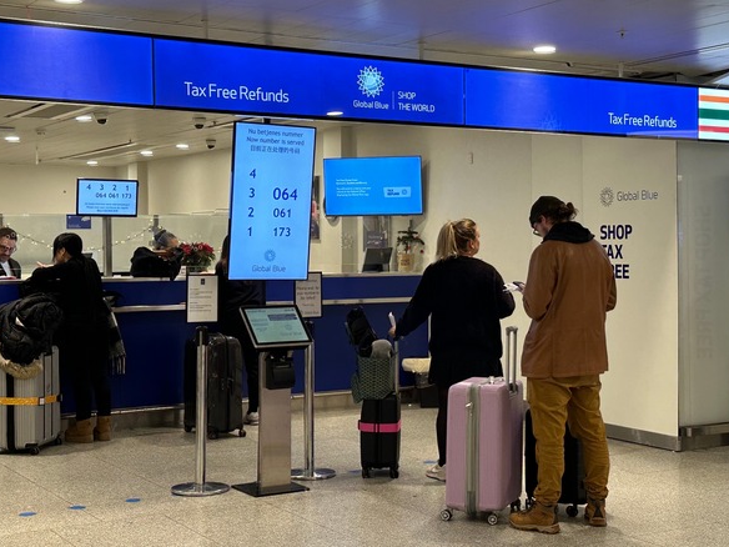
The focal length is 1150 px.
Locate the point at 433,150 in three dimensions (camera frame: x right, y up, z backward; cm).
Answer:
(71, 126, -1179)

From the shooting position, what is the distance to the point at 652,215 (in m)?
7.82

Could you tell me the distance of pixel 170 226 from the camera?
44.4ft

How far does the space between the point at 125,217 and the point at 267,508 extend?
6168 millimetres

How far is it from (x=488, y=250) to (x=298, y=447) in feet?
12.1

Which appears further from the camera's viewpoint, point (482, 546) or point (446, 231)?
point (446, 231)

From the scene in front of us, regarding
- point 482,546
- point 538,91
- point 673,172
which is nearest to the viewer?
point 482,546

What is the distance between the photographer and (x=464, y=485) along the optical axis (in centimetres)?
563

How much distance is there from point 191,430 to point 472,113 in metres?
3.61

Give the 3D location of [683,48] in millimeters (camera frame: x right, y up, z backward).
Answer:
(1983, 1401, -7113)

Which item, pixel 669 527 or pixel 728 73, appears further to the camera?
pixel 728 73

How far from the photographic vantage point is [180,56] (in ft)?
17.4

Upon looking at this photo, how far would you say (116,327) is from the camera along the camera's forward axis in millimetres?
8218

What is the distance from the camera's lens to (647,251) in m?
7.86

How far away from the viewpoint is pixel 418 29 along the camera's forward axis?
6.56 meters

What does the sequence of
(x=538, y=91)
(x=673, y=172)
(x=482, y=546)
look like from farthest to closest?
1. (x=673, y=172)
2. (x=538, y=91)
3. (x=482, y=546)

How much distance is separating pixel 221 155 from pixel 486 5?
12.1 meters

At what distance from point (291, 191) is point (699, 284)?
10.4 ft

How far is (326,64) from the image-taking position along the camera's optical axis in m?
5.67

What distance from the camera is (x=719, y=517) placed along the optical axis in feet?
18.9

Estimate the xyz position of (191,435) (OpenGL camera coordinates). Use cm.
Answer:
(-125, -117, -835)

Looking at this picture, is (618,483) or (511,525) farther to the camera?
(618,483)

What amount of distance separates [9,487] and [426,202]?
6.29 metres
